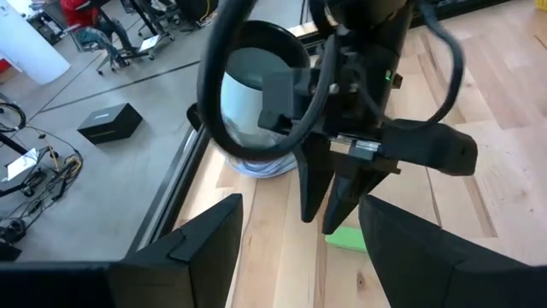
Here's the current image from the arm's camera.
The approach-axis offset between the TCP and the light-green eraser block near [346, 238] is 16 cm.
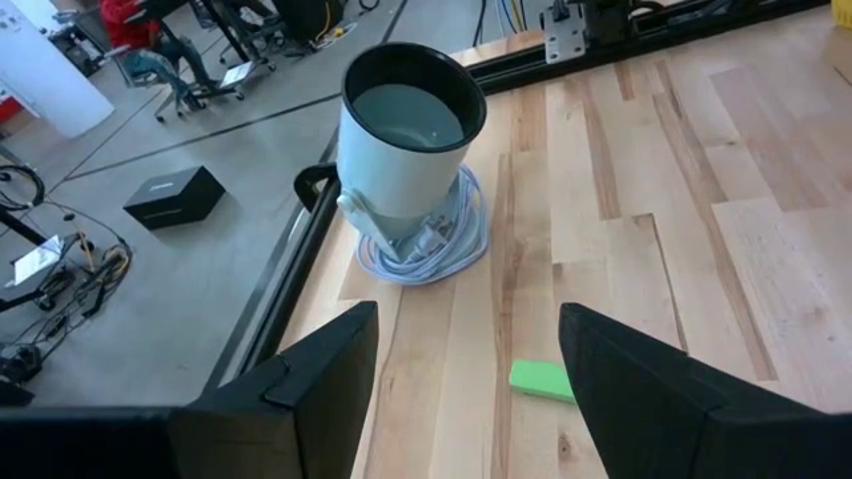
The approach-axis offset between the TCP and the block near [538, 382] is 16 cm.
